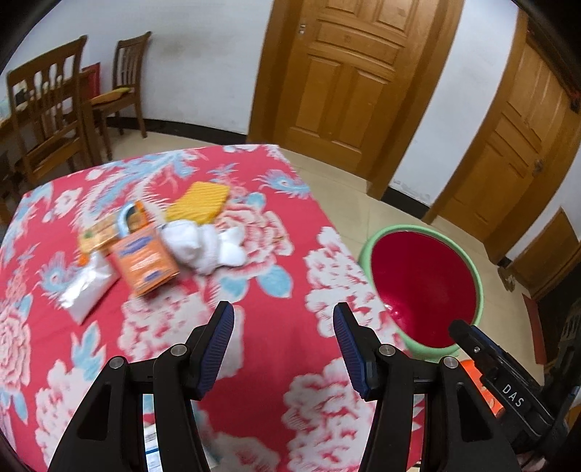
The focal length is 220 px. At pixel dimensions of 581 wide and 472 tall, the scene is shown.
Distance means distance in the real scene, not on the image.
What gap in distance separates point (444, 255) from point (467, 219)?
1612mm

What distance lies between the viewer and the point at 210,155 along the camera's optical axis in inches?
14.10

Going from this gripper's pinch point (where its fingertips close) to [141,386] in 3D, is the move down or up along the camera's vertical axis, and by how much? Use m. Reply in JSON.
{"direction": "down", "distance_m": 0.016}

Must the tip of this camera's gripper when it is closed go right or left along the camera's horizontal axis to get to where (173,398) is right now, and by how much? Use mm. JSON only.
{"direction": "left", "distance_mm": 33}

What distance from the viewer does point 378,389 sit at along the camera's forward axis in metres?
0.06

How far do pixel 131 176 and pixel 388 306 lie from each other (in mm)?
623

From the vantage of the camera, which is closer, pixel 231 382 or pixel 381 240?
pixel 231 382

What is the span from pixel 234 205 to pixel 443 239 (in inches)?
15.09

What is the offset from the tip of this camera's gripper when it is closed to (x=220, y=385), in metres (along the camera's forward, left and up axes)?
(0.022, 0.053, -0.076)

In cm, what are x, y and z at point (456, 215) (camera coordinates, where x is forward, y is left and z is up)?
(142.8, -140.0, 27.1)

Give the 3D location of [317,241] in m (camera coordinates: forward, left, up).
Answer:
(0.275, -0.040, 0.008)

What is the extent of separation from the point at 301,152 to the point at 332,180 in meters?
0.34

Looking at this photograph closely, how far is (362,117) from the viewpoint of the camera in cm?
123.4

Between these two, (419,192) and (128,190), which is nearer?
(128,190)

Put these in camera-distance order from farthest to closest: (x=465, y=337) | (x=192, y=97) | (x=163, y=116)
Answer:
(x=163, y=116)
(x=192, y=97)
(x=465, y=337)

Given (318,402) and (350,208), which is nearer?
(318,402)

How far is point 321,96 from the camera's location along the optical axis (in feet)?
3.98

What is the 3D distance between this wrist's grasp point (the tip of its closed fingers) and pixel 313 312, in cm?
9.2

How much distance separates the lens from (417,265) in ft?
1.39

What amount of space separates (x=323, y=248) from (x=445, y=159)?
131.9 cm

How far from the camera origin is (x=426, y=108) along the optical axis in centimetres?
87.0

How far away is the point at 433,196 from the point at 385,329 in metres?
1.42

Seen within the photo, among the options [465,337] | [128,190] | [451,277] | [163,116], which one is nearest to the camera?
[465,337]

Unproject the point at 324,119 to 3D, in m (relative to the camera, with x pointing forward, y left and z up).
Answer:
(1.329, -0.263, 0.876)

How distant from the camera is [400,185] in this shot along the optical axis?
4.199 ft

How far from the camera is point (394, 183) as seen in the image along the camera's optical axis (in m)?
1.29

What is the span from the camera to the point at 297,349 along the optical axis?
18.7cm
